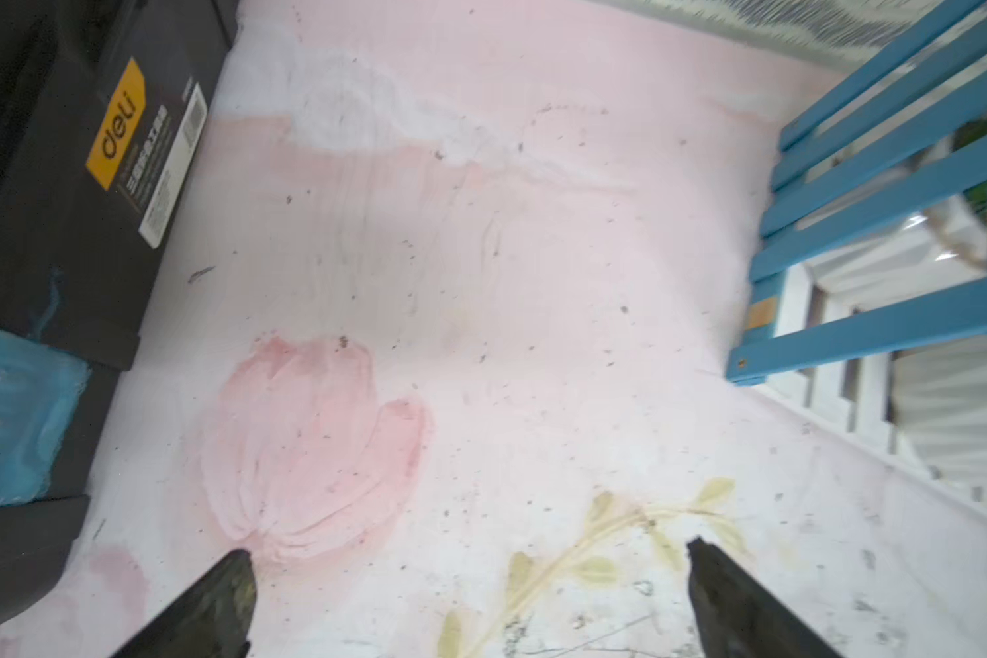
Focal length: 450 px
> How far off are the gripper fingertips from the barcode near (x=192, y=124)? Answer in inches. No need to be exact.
10 in.
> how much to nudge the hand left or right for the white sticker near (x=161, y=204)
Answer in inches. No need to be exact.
Left 6 in.
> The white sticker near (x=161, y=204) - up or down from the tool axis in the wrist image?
Up.
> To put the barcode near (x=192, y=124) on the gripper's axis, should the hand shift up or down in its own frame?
Up.
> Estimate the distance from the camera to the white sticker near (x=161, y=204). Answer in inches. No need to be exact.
9 in.
